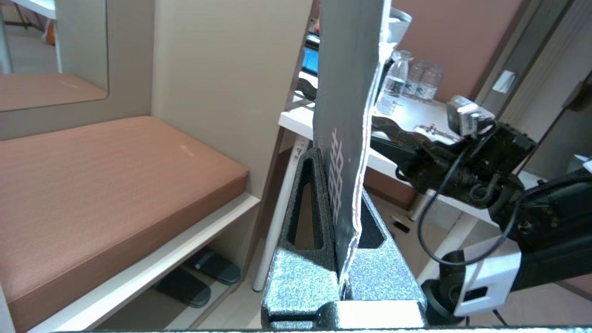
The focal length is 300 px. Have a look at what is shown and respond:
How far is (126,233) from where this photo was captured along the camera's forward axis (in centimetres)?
56.8

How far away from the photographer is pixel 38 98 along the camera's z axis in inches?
28.90

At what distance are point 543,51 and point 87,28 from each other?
195.1 cm

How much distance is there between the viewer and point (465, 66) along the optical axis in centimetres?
156.7

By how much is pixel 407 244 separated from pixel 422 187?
4.353 ft

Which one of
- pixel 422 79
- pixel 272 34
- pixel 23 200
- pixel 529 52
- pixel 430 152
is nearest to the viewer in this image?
pixel 430 152

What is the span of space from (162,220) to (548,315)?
6.219 feet

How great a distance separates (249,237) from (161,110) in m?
0.518

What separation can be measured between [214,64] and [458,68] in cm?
132.7

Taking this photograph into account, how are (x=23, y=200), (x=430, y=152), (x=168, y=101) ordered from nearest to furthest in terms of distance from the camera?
(x=430, y=152)
(x=23, y=200)
(x=168, y=101)

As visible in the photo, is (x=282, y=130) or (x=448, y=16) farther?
(x=448, y=16)

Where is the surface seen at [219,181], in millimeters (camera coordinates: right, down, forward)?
(-207, 30, 810)

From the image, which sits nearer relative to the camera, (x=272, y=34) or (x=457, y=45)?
(x=272, y=34)

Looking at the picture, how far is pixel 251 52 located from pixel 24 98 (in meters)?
0.553

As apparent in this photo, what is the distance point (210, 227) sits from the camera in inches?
30.62

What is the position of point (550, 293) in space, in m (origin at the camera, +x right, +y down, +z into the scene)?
(1.436, 0.696, 1.691)

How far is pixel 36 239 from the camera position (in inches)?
19.48

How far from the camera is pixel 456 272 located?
47.0cm

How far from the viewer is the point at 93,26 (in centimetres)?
79.3

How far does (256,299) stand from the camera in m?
1.103

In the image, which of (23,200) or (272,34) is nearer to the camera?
(23,200)

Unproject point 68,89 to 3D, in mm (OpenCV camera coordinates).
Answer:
(-614, -219, 805)

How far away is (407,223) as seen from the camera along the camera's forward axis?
1.813 metres
